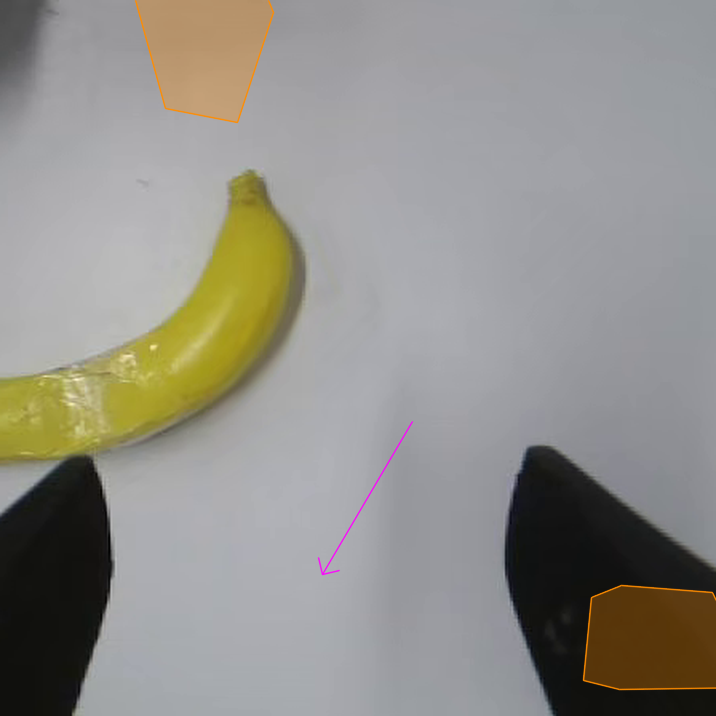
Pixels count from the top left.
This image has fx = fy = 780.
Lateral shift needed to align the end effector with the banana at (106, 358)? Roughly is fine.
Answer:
left 7 cm
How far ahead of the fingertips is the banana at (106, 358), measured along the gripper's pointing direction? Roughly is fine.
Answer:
~16 cm
